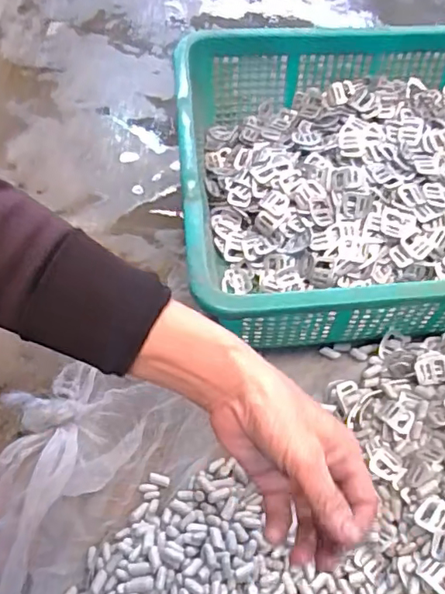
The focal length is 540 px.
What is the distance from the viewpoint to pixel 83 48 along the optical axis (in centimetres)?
84.3

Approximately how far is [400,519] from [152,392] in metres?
0.255

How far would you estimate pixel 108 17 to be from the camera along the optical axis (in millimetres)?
904

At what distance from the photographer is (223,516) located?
0.437 meters

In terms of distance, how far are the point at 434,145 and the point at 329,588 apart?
50.1 cm

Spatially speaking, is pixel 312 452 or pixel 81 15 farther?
pixel 81 15

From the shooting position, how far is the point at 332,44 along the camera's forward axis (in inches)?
26.63

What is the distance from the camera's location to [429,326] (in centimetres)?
54.6

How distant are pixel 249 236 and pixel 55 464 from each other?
327 millimetres

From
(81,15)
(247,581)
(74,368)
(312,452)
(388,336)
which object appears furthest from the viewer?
(81,15)

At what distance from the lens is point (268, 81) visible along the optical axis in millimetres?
701

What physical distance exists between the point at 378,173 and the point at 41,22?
0.572 meters

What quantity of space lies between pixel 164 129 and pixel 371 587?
60.1 centimetres

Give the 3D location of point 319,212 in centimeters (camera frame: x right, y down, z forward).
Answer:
(10.6, -8.7, 59.0)

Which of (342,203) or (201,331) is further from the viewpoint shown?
(342,203)

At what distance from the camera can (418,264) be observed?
22.81 inches

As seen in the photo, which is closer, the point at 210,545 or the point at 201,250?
the point at 210,545

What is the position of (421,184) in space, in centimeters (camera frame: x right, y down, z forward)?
(22.4, -12.2, 60.8)

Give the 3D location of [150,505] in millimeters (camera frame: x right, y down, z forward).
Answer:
(-63, 186, 466)

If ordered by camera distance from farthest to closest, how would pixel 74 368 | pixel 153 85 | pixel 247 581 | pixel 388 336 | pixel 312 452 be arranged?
pixel 153 85
pixel 388 336
pixel 74 368
pixel 247 581
pixel 312 452

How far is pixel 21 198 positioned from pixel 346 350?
356mm

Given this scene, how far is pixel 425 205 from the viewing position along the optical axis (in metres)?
0.596

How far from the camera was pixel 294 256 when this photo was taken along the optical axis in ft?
1.896
